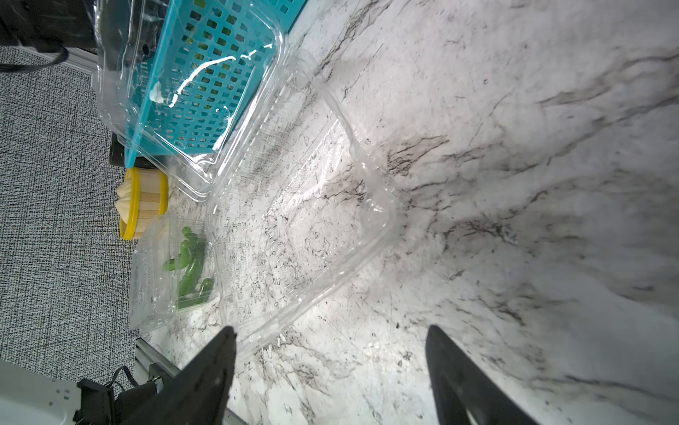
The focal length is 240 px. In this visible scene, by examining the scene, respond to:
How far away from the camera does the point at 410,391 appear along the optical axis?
0.140 meters

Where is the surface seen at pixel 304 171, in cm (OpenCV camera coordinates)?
(-2.4, -3.0, 22.4)

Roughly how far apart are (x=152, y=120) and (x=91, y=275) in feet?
2.062

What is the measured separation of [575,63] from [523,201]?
0.059 meters

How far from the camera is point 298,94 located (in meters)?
0.239

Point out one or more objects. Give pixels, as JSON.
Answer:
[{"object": "clear container", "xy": [150, 279]}]

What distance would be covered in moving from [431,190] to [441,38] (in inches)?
3.42

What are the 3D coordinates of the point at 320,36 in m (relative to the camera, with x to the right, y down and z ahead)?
(-0.009, -0.148, 0.223)

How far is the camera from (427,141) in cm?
14.5

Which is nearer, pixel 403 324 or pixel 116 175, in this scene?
pixel 403 324

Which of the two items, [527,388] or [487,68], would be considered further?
[487,68]

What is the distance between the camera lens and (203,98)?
26.6 centimetres

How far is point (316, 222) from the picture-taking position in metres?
0.207

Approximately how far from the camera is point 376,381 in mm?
155

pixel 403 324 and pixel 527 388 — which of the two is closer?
pixel 527 388

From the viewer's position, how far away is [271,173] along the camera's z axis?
264mm

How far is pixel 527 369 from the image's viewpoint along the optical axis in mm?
106

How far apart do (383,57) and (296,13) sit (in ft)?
0.442
